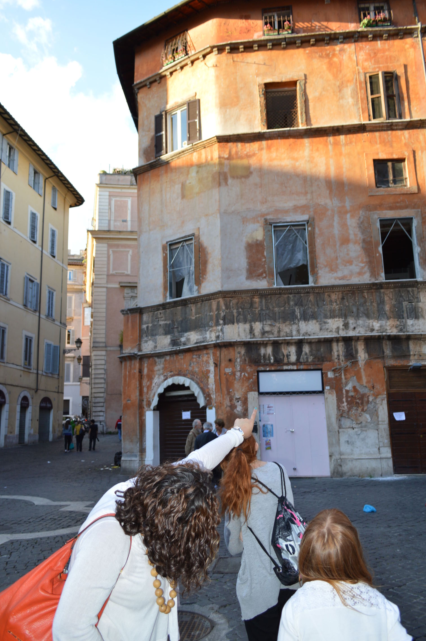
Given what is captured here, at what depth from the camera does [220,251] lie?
14209mm

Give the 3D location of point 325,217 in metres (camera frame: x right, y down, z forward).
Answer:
(3.13, -2.85, 14.16)

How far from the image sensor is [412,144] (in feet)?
47.4

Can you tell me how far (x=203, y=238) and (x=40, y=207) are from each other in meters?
19.8

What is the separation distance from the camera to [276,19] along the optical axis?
15.4 m

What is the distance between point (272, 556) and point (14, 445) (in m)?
26.4

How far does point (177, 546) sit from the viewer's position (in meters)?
1.76

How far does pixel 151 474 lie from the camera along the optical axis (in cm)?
187

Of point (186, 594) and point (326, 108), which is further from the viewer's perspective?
point (326, 108)

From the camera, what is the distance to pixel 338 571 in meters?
1.95

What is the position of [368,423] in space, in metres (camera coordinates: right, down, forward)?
(3.95, 2.61, 12.93)

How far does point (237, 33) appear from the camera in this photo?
1538 centimetres

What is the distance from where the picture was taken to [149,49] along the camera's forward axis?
1711 centimetres

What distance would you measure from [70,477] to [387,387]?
369 inches

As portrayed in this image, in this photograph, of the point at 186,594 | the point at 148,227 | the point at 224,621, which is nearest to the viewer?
the point at 186,594

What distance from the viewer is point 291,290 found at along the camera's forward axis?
1364 centimetres

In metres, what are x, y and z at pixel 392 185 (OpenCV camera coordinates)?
(5.05, -3.80, 14.35)

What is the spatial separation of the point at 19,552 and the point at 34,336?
2445cm

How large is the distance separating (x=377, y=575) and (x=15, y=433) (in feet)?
81.7

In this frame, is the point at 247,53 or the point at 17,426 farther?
the point at 17,426

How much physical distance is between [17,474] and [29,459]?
5.29m

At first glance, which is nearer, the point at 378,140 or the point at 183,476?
the point at 183,476

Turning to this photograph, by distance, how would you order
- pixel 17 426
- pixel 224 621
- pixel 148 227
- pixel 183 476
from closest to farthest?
1. pixel 183 476
2. pixel 224 621
3. pixel 148 227
4. pixel 17 426
